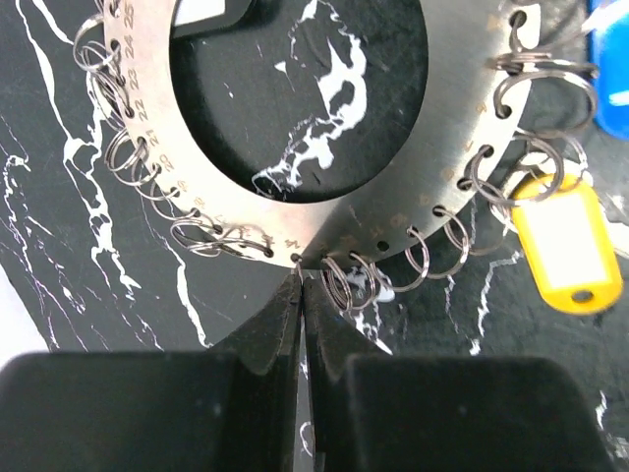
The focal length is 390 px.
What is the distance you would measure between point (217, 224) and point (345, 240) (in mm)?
52

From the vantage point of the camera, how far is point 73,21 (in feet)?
0.49

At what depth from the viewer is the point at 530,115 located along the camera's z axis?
0.350ft

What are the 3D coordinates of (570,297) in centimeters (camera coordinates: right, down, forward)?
(8.4, 1.9, 12.1)

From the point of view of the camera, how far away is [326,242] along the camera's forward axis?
14.1 cm

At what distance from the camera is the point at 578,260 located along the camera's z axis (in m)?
0.11

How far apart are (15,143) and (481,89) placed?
0.21 meters

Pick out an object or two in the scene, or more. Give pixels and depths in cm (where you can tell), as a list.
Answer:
- keyring (458, 107)
- yellow key (567, 243): 11.4 cm

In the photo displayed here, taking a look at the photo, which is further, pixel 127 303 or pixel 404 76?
pixel 127 303

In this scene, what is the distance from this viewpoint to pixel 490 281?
0.13 meters

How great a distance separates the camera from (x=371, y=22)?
11.1 centimetres

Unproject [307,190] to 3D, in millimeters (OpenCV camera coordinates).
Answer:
(0, -18, 143)

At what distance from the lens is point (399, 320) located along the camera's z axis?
0.499ft

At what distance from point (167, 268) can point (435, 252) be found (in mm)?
126

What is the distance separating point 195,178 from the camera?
150mm

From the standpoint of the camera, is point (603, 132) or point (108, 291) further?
point (108, 291)

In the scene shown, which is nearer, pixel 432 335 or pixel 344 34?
pixel 344 34
